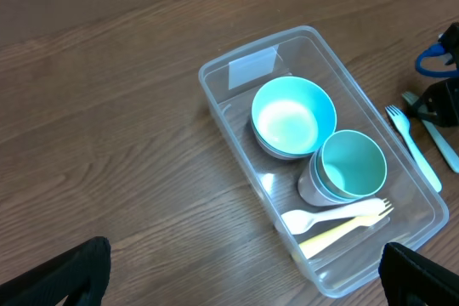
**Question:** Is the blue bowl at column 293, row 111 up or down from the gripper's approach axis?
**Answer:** down

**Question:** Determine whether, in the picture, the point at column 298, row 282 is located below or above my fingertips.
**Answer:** below

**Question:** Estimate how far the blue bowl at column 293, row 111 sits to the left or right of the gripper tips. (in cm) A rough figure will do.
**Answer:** 7 centimeters to the right

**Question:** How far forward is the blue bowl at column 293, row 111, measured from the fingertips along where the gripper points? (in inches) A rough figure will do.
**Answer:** 14 inches

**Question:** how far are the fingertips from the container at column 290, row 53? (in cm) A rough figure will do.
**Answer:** 39 centimeters

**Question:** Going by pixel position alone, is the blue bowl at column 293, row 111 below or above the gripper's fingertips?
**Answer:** above

